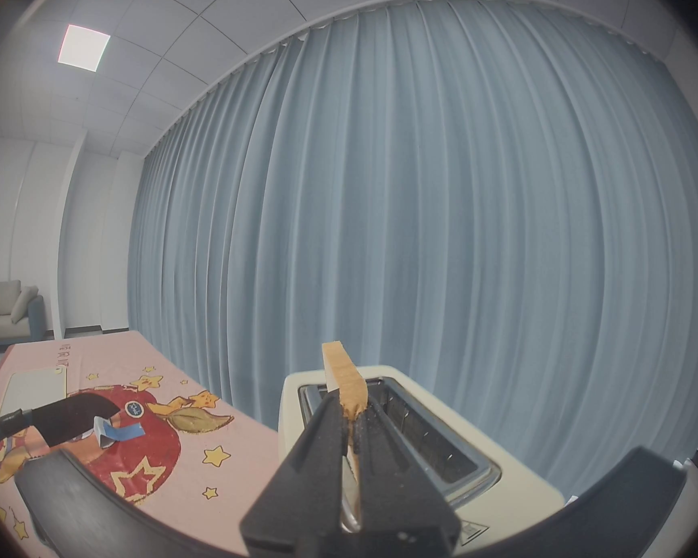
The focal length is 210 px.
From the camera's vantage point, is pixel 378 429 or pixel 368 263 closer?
pixel 378 429

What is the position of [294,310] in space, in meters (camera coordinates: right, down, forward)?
(-0.229, 0.131, 0.864)

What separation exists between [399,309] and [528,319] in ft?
1.46

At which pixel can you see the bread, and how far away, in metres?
(343,377), 0.096 metres

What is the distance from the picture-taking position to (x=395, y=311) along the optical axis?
70.8 cm

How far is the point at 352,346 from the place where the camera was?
2.517 feet

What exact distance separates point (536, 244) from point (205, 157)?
204.3cm

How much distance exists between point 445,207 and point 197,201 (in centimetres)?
160.1

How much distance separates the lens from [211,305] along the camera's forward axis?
1115 mm

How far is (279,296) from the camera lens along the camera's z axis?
95.9 cm

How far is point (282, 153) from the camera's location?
943mm

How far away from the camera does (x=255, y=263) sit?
1015 mm

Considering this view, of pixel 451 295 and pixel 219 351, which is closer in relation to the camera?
pixel 451 295

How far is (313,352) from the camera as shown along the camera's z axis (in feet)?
2.76

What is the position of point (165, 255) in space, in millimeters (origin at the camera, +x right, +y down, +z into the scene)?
(-1631, -229, 1503)

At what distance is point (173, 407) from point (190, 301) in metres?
1.29

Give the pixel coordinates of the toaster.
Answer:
(416, 445)

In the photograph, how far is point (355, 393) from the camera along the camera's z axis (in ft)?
0.28

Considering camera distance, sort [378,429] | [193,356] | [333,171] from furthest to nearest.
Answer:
[193,356]
[333,171]
[378,429]
